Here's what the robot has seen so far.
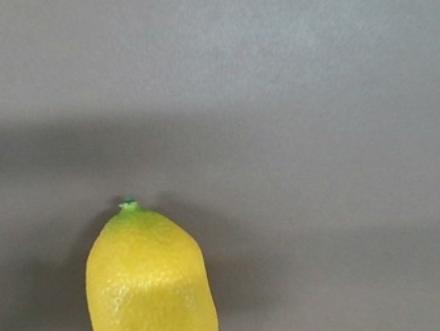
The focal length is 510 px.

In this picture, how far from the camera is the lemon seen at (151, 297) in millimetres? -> The lemon seen at (151, 297) sits about 218 mm away.
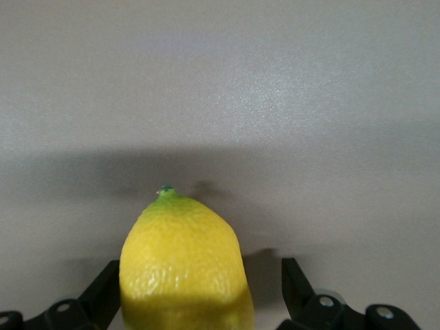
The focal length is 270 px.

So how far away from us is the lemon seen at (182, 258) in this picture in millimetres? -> Roughly 108 mm.
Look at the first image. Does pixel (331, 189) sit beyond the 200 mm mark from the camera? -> yes
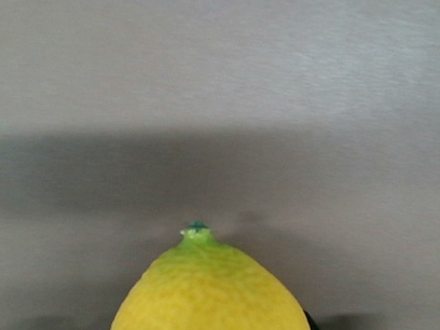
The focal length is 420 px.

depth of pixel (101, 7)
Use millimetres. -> That's 141 mm.
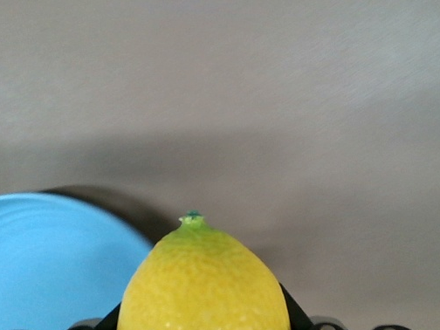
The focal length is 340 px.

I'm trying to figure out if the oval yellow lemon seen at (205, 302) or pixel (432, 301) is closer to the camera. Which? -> That would be the oval yellow lemon seen at (205, 302).
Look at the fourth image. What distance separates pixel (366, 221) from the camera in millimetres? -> It's 212 mm away.
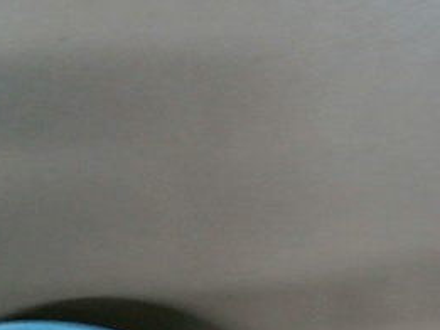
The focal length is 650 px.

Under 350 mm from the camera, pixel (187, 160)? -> yes
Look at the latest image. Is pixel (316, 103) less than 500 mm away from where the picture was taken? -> yes
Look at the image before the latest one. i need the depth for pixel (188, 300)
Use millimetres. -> The camera is 98 mm from pixel (188, 300).
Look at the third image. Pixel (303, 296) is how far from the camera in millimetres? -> The depth is 147 mm.
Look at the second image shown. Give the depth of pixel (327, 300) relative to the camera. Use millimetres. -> The camera is 104 mm from pixel (327, 300).
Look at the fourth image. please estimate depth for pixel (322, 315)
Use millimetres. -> Around 225 mm.
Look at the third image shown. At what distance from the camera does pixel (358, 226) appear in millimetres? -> Maybe 142 mm.
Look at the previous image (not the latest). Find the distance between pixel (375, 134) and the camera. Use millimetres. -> 203 mm or so.
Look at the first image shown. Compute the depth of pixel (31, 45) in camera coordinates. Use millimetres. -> Somewhere near 250 mm.
